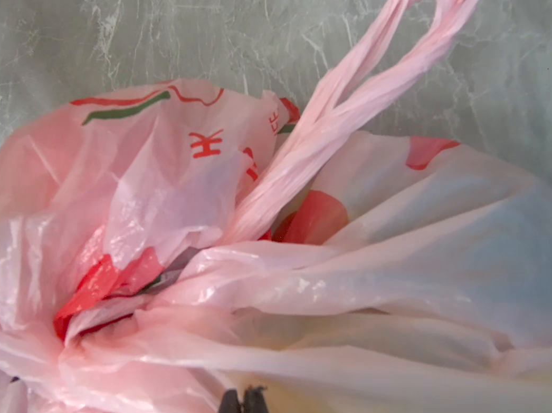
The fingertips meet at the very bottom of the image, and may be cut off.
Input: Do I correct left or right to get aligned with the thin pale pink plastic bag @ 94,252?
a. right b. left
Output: b
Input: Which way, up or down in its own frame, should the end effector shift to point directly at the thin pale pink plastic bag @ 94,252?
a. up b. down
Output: a
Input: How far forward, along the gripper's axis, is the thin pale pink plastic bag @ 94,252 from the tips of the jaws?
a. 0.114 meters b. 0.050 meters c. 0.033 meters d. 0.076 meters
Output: c
